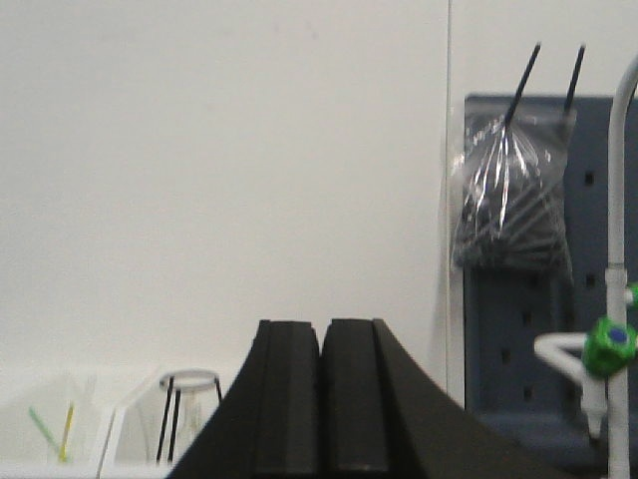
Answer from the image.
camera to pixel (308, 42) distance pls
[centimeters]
82.6 centimeters

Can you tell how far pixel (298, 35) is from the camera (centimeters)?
82.6 centimeters

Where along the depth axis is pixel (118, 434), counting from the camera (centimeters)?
59.2 centimeters

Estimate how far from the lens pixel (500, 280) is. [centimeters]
78.7 centimeters

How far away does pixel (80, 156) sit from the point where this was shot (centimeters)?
81.2 centimeters

